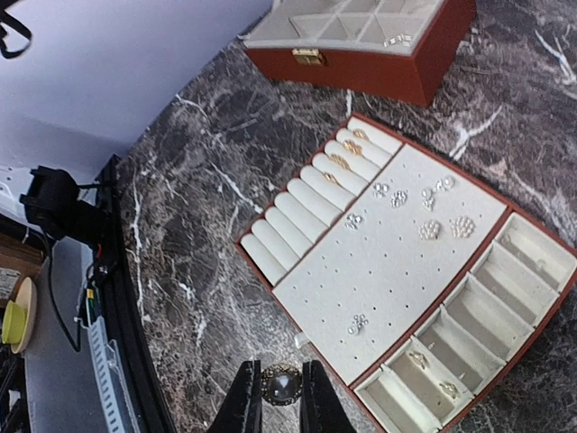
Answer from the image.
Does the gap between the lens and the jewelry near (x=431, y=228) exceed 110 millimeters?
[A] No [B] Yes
B
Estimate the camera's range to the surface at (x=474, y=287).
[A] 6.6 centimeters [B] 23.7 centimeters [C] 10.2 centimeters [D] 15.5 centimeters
D
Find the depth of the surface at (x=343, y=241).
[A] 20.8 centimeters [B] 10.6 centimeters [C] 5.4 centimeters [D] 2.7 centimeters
A
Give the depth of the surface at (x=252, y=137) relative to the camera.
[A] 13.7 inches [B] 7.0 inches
A
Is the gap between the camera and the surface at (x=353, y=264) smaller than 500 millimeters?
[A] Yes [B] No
A
